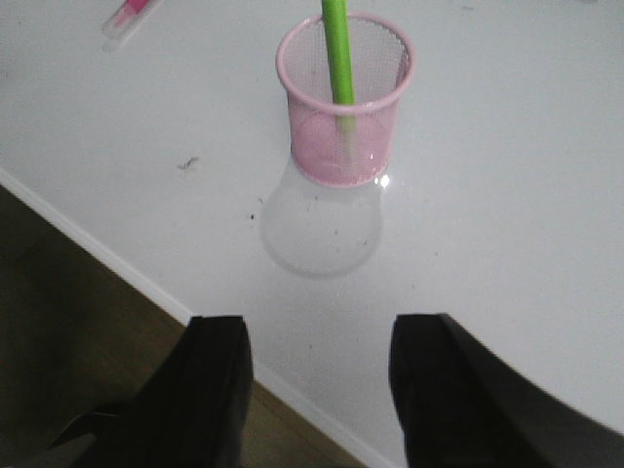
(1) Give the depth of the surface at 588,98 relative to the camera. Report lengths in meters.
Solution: 0.418 m.
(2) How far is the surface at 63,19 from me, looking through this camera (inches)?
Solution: Depth: 18.7 in.
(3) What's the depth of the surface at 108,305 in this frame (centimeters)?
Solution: Somewhere near 113.4 cm.
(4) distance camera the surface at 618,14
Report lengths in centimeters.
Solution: About 46.6 cm.
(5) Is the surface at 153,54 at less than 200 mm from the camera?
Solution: Nope
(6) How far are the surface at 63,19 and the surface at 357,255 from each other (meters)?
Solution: Just about 0.374 m.
